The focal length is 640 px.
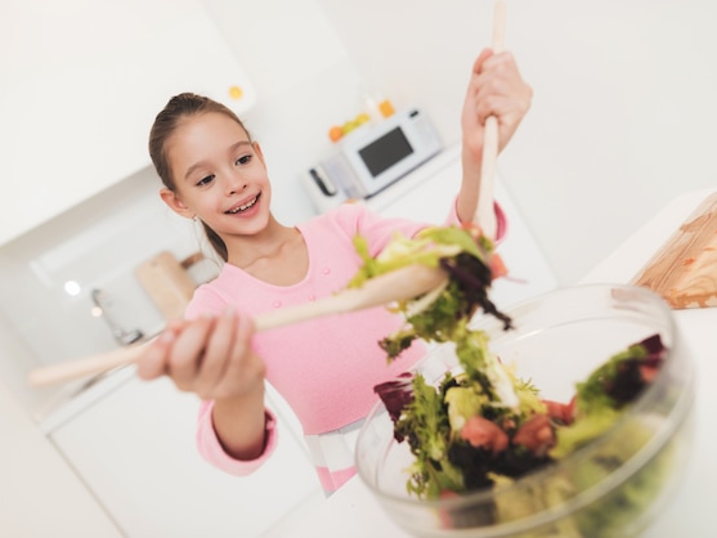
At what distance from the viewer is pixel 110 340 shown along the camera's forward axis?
2.26m

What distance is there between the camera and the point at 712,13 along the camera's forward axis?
4.88 ft

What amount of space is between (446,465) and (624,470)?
0.13 m

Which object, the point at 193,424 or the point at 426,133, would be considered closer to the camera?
the point at 193,424

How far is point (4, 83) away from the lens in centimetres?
185

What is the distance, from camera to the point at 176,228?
229 cm

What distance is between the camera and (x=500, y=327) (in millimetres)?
637

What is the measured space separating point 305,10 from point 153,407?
160 centimetres

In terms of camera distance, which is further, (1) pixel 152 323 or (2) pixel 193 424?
(1) pixel 152 323

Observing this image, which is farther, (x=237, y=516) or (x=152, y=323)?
(x=152, y=323)

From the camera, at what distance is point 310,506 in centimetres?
197

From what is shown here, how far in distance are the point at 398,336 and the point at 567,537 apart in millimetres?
192

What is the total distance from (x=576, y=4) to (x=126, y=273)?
5.50 ft

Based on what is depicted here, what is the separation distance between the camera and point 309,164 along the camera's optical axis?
2.52m

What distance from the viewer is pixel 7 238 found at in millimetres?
1867

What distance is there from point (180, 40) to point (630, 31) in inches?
51.9

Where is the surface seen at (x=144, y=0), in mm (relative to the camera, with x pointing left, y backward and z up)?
(670, -2004, 841)

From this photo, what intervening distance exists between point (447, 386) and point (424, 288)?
131mm

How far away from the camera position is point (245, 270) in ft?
3.22

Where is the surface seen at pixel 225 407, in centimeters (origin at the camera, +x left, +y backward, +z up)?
(13, -63, -14)

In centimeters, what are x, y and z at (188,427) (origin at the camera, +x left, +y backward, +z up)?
(50, -187, -46)
